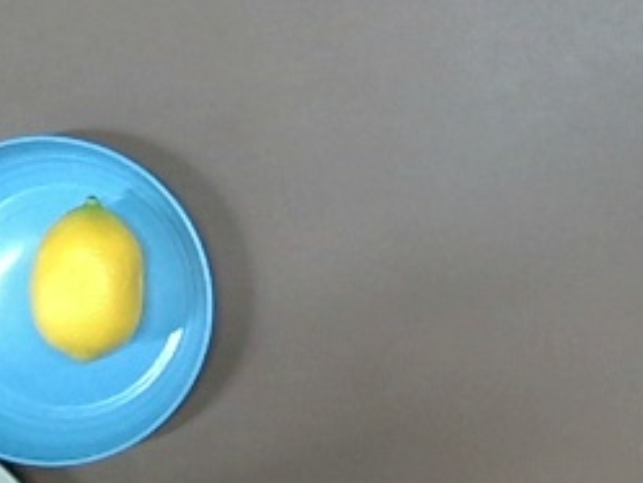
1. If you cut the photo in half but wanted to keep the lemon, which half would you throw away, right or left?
right
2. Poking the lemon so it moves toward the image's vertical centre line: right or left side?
left
